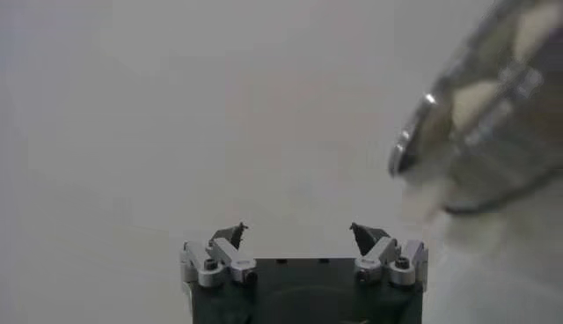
From where the camera is, is point (100, 249) the more distant one compared to point (476, 276)?
yes
Quick check: how far is point (184, 152) from point (239, 143)? Measure in centimetres.
I get 11.4 cm.
Tell me the distance from the viewpoint to point (184, 152). Measure in centimetres.
Point (184, 152) sits about 59.2 cm away.
depth from camera for point (192, 103)
Measure in centimetres.
It's roughly 60.3 cm from the lens.
How far back from the lens is point (239, 143)? Measure in centimetres.
Estimated at 60.1 cm.
